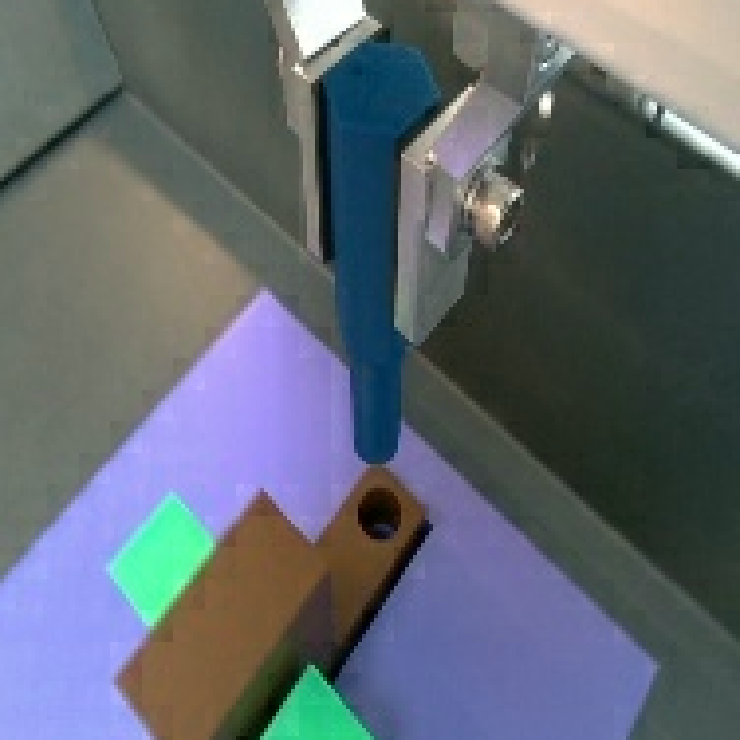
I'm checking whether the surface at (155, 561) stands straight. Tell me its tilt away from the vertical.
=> 88 degrees.
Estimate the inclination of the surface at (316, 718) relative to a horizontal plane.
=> 1 degree.
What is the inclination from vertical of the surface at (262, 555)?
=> 89 degrees.
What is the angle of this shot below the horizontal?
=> 56 degrees.
